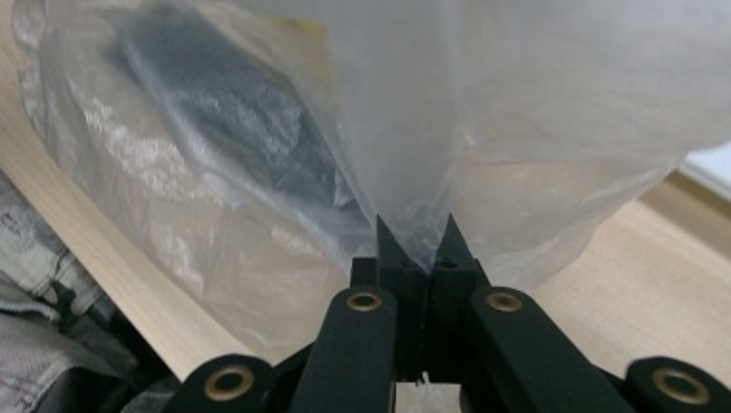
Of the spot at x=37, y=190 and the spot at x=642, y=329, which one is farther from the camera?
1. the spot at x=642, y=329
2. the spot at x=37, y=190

2.

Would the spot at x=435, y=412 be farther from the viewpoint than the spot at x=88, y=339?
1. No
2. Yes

1.

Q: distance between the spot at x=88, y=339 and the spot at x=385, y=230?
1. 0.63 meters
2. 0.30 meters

2.

